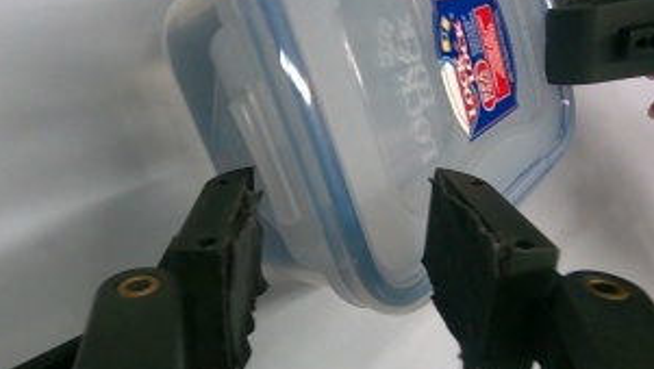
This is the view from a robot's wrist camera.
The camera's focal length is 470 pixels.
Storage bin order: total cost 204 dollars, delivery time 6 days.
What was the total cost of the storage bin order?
204 dollars
Of the two, the spot at pixel [646, 281] and the spot at pixel [453, 363], which is closest to the camera? Answer in JSON.
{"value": "spot at pixel [453, 363]"}
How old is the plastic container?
I can't tell the container's age from this photo.
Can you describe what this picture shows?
Black gripper jaws are positioned around a clear plastic container with a blue seal and a red, white and blue label, against a pale surface.
More than 47 cm between the camera and the spot at pixel [637, 163]? Answer in JSON.
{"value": false}
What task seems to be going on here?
Gripping or handling a plastic container
Determine the distance from the spot at pixel [292, 205] to the spot at pixel [453, 363]. Answer in cm. Answer in JSON.
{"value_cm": 10.7}
What is the depth value of the spot @ [263, 148], in cm? Answer in JSON.
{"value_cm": 8.7}
